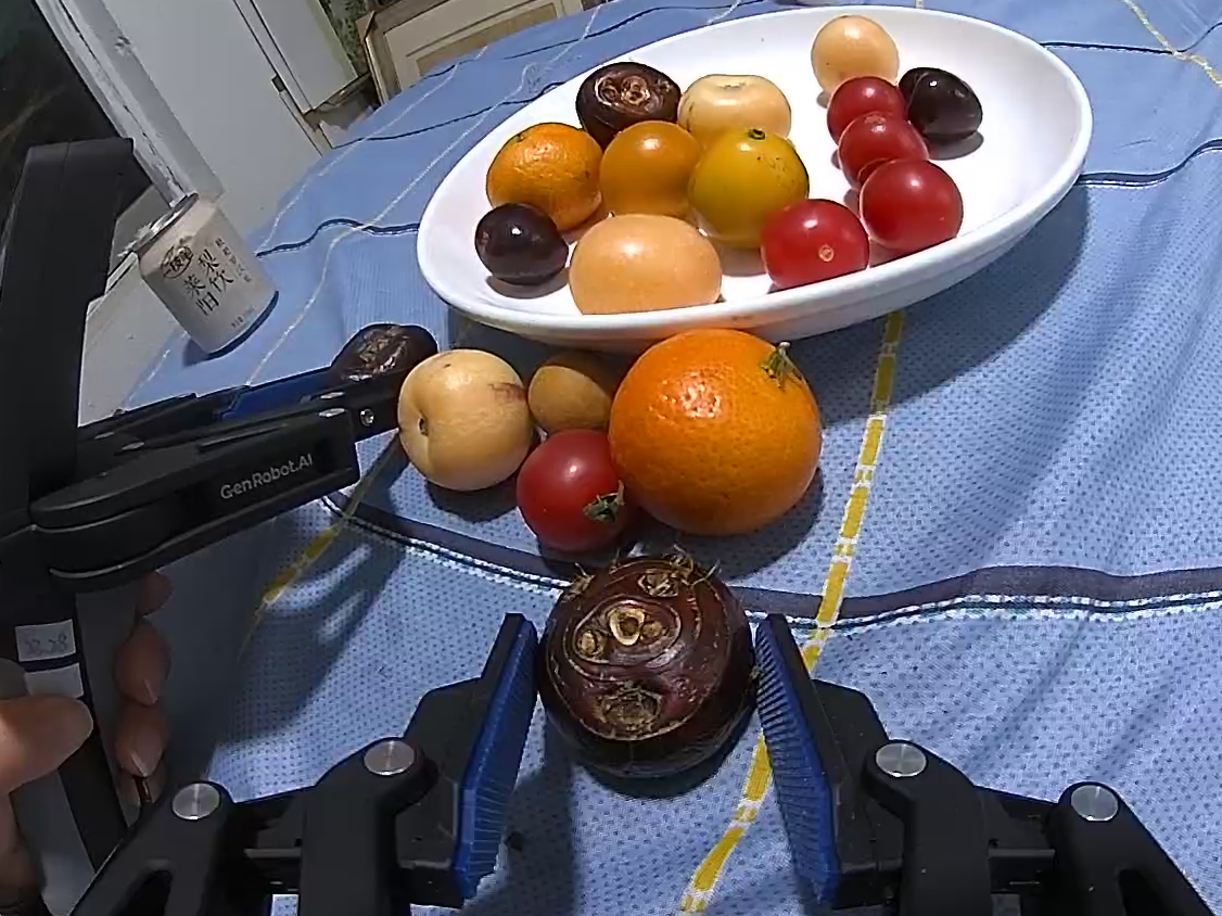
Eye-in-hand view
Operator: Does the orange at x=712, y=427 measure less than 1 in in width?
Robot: no
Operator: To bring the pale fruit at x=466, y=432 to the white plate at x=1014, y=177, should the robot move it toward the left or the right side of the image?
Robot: right
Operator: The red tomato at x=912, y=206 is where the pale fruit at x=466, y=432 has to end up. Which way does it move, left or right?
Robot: right
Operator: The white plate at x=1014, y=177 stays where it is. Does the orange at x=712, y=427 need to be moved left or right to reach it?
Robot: right
